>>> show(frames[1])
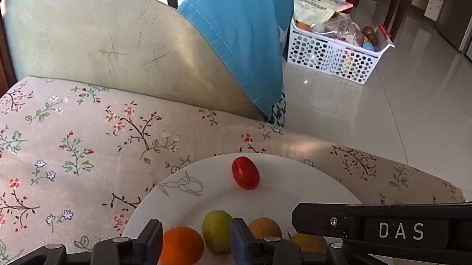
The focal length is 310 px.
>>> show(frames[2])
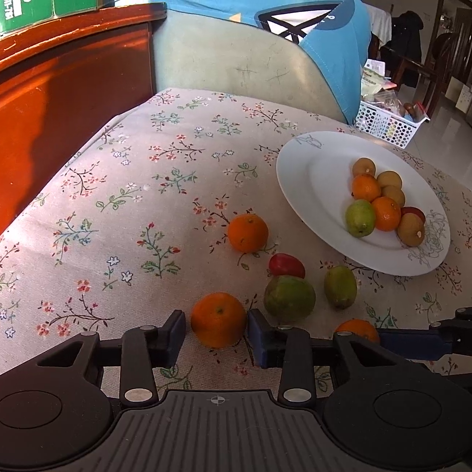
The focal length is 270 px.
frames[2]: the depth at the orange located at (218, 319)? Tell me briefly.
Relative to the camera, the orange located at (218, 319) sits at a depth of 14.5 cm.

